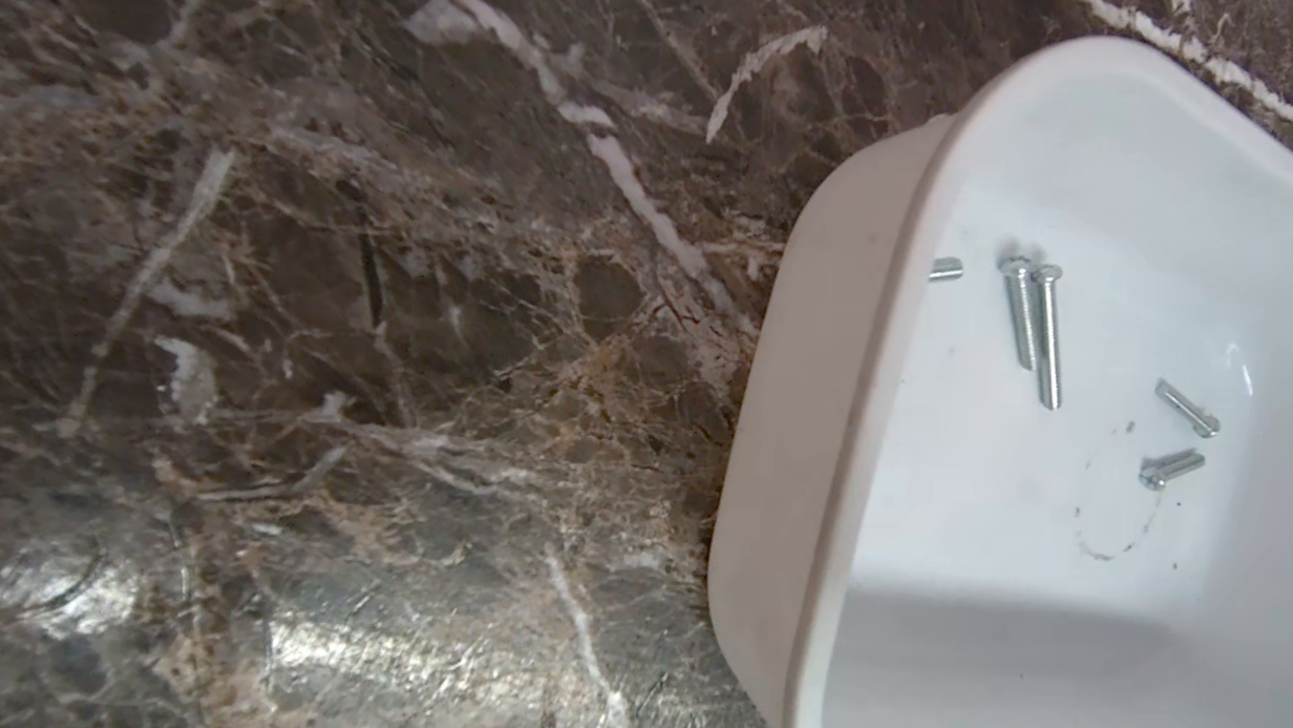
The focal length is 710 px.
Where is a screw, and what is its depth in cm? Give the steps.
Position in the image: (1016, 269)
Edge pixels: (1016, 255), (1019, 362)
Span in pixels = √((1019 − 1016)² + (362 − 255)²) = 107 px
True span ≈ 3.1 cm
Distance = focal length × true span / span in pixels = 710 × 3.1 / 107 = 20.6 cm
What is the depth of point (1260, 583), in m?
0.259
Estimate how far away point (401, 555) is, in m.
0.152
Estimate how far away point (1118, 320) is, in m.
0.235
